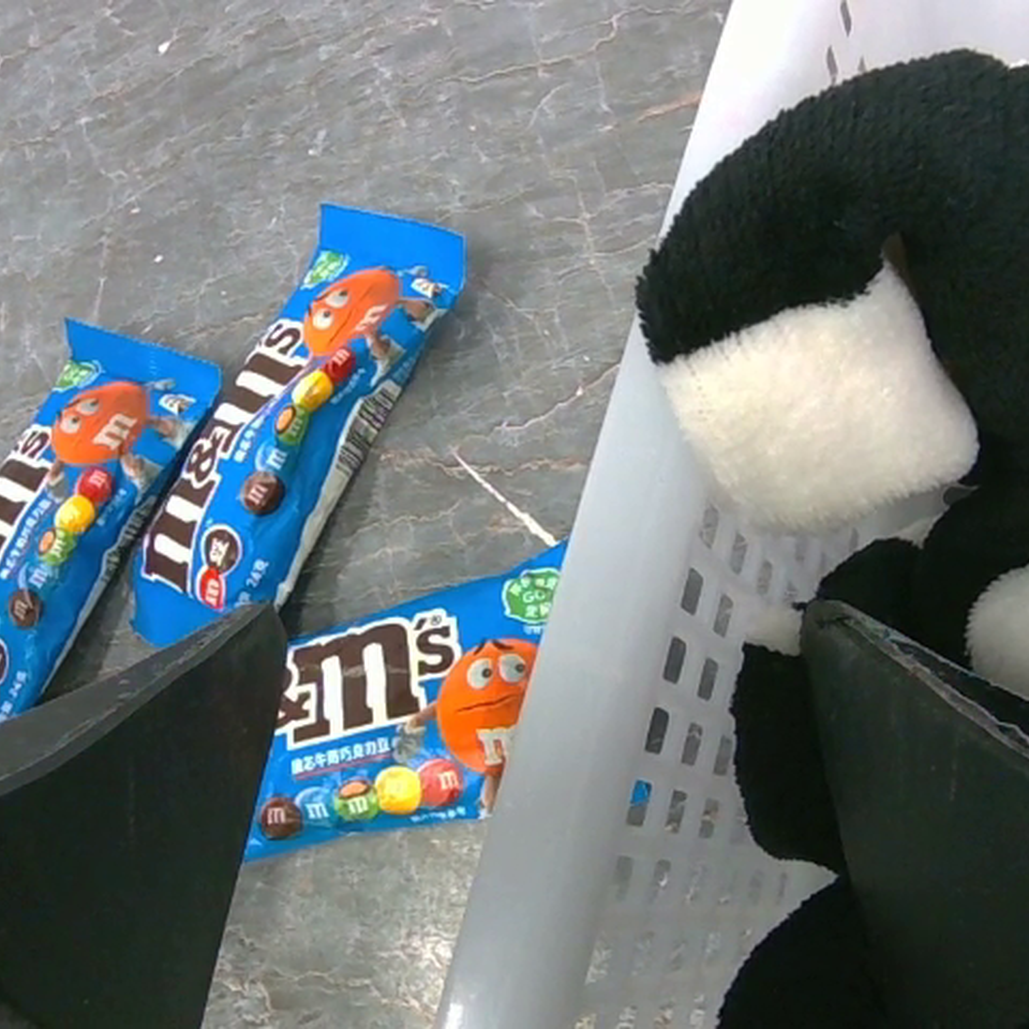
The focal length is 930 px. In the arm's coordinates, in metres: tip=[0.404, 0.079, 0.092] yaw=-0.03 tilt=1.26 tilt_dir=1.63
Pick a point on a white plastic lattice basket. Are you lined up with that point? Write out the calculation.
White plastic lattice basket: at (588, 644)
Spot straight below the gripper: (634, 701)
Gap right in the picture ≈ 0.013 m, after correcting for the viewing angle (in raw pixels, the point is left of the landing spot)
Gap up in the picture ≈ -0.010 m, after correcting for the viewing angle (in raw pixels, the point is above the landing spot)
Picture right, in the arm's axes = (cos(yaw), sin(yaw)) = (cos(-0.03), sin(-0.03)) = (1.000, -0.030)
Picture up, in the arm's axes = (-sin(yaw), cos(yaw)) = (0.030, 1.000)
Move = gap right · picture right + gap up · picture up = 0.013 · (1.000, -0.030) + (-0.010) · (0.030, 1.000) = (0.013, -0.010) m
Target = tip + move = (0.404, 0.079) + (0.013, -0.010) = (0.417, 0.069) m
Length of the move = √(0.013² + (-0.010)²) = 0.016 m
Lined up (within 0.02 m)? 0.016 < 0.02, so yes
